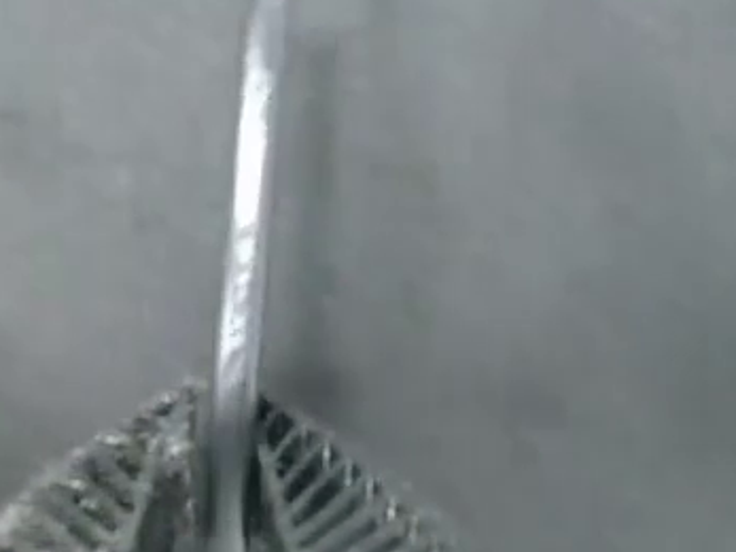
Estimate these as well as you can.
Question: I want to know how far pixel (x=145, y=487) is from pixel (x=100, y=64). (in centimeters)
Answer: 5.9

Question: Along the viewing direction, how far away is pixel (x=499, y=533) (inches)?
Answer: 5.3

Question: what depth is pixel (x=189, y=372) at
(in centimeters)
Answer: 13.2

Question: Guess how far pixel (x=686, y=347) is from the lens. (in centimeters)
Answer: 13.5

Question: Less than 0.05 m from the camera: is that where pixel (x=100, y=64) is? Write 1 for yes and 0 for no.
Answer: 0

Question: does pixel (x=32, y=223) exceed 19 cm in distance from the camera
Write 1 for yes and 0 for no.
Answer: 0

